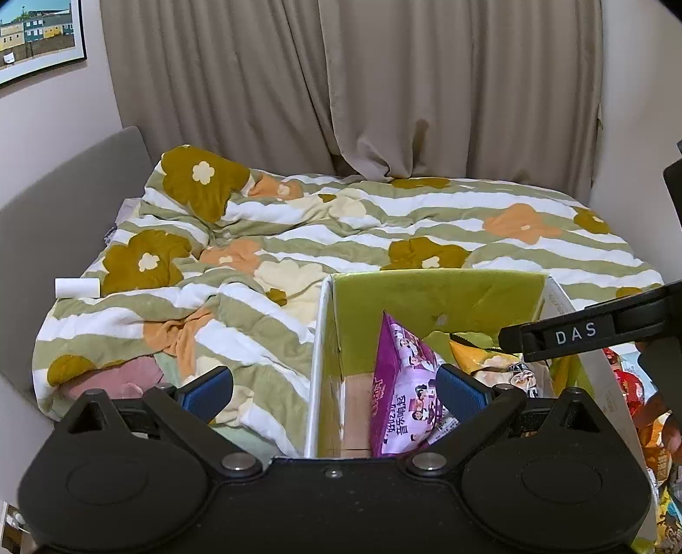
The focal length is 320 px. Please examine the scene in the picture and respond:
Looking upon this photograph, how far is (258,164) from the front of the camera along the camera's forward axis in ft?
4.40

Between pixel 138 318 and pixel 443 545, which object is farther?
pixel 138 318

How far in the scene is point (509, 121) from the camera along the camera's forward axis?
1.13 metres

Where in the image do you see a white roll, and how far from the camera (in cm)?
[78,288], 61.3 cm

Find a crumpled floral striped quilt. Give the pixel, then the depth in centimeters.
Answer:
[297,228], 96.9 centimeters

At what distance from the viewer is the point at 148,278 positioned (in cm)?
73.8

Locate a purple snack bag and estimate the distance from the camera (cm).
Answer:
(405,392), 24.3 cm

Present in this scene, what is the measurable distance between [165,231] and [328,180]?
25.84 inches

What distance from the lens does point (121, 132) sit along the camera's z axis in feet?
3.33

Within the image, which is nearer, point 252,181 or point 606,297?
point 606,297

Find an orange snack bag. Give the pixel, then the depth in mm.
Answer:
(483, 362), 279 mm

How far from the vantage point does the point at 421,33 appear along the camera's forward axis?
895mm

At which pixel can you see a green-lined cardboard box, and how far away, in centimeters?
(431,293), 31.6 centimeters

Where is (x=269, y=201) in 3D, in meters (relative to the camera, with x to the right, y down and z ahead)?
(-0.227, -0.244, 1.000)

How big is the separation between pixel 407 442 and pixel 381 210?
87.6 cm

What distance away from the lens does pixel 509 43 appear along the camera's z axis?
0.91 m

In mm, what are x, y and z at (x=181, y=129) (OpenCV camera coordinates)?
(-691, -661, 1188)

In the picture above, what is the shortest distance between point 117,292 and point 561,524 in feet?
2.92

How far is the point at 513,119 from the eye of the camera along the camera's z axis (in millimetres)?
1114

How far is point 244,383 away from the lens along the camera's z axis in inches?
21.02

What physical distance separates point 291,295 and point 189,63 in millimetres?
1089

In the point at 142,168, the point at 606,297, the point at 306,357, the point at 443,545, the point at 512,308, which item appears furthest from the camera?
the point at 142,168
